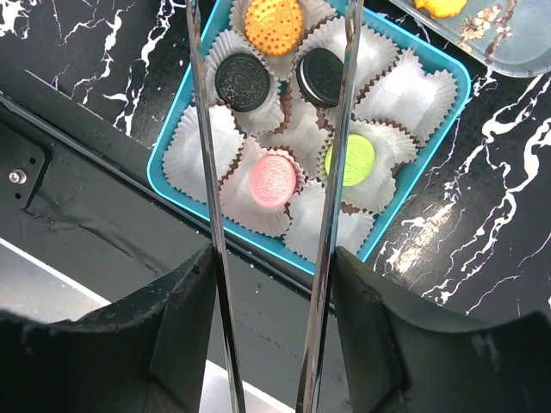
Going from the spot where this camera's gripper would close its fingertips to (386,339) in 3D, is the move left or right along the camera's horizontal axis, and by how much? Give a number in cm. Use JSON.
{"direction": "right", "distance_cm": 2.6}

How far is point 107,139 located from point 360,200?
0.239 metres

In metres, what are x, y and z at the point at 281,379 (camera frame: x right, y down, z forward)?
(0.003, 0.179, 0.355)

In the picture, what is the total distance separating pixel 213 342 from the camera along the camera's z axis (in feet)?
1.148

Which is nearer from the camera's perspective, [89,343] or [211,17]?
[89,343]

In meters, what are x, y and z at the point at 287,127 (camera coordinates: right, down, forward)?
(0.007, -0.067, 0.276)

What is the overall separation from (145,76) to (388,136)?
0.216 meters

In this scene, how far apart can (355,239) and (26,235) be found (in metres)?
0.326

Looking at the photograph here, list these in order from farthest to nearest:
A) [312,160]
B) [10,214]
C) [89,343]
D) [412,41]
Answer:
[10,214] → [312,160] → [412,41] → [89,343]

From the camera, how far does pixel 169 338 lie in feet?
0.269

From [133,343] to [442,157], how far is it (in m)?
0.294

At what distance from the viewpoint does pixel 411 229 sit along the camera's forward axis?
31.0 cm

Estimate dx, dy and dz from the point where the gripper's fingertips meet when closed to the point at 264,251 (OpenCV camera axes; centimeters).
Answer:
(-1.2, 2.1, 18.2)

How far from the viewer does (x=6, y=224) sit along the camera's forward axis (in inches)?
13.25

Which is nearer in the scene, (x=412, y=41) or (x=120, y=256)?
(x=412, y=41)

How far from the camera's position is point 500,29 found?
0.857 ft

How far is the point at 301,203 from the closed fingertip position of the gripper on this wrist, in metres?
0.142

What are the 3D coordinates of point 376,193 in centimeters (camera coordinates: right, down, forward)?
(8.2, -1.4, 28.5)

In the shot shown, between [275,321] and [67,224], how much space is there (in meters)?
0.228

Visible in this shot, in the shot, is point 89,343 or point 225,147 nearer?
point 89,343

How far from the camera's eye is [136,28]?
28.6 centimetres

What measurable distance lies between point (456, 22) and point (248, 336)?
337 millimetres

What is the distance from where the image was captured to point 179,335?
9.0cm

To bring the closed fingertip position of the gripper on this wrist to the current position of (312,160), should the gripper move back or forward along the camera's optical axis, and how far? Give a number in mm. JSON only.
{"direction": "forward", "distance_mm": 130}

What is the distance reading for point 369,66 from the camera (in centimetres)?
26.1

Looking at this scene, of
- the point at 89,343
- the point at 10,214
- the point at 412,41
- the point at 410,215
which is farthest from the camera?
the point at 10,214

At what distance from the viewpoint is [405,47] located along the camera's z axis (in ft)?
0.796
